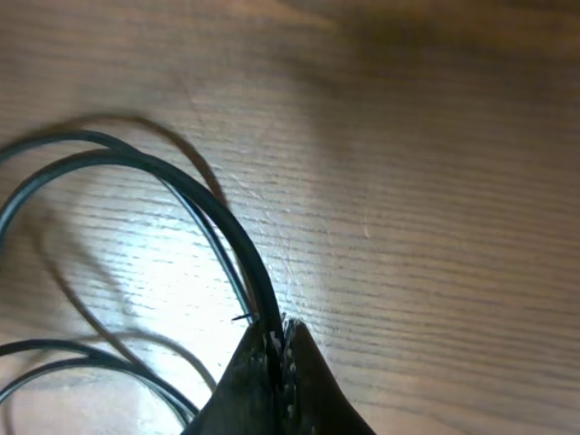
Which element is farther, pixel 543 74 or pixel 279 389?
pixel 543 74

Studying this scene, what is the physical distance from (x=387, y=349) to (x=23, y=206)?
18.2 centimetres

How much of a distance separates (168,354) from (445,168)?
15.4 centimetres

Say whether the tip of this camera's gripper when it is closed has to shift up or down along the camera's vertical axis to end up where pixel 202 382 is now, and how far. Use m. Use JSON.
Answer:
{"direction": "down", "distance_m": 0.048}

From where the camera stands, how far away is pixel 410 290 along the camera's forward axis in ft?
0.593

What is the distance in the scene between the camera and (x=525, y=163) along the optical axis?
0.546 feet

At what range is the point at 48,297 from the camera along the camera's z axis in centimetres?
18.3

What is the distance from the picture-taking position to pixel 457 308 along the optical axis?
0.183 m

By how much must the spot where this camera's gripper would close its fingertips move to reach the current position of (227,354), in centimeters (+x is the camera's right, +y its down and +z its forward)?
(-2.5, 3.3, 9.5)

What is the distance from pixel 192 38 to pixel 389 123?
8.7 centimetres

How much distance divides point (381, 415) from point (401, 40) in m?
0.173

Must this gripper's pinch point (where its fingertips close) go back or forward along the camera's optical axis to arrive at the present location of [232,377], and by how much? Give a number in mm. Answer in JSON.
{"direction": "back", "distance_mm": 24}

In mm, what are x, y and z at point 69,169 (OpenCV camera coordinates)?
(-98, -21, 168)

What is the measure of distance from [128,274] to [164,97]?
83 mm

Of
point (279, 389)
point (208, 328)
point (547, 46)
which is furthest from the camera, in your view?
point (208, 328)

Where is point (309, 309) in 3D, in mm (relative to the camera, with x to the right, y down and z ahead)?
(9, 43, 183)

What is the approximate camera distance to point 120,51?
156mm

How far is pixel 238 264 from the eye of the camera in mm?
177

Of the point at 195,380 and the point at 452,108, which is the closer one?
the point at 452,108

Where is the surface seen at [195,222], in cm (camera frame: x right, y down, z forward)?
(-4.3, 0.2, 17.4)

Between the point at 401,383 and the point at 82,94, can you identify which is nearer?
the point at 82,94

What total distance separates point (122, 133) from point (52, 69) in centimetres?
3.9

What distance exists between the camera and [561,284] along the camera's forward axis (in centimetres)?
17.9

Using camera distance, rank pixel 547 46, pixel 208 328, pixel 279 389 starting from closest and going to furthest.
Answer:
1. pixel 279 389
2. pixel 547 46
3. pixel 208 328

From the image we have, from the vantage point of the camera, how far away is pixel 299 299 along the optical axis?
0.182 metres

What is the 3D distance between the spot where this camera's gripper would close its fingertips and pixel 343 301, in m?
0.093

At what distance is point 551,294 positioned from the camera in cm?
18.0
